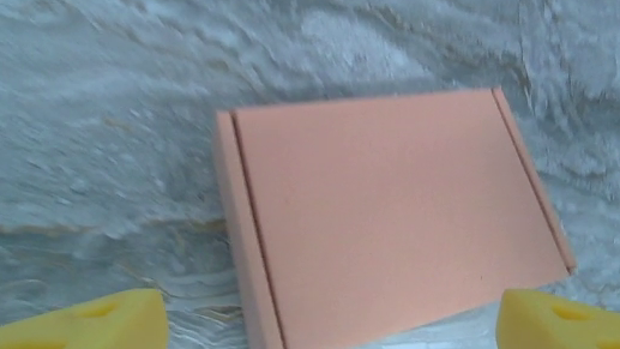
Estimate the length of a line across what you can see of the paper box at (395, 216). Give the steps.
Physical size ≈ 10.1 cm
Endpoints: (373, 98), (416, 326)
Size in pixels = √((416 - 373)² + (326 - 98)²) = 232 px
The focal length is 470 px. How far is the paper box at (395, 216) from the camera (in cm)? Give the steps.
Depth = focal length · physical size / size in pixels = 470 · 10.1 / 232 = 20.5 cm
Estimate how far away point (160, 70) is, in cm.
23.8
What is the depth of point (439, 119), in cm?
23.2
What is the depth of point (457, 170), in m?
0.22
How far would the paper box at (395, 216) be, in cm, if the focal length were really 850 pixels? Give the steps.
Depth = focal length · physical size / size in pixels = 850 · 10.1 / 232 = 37.0 cm
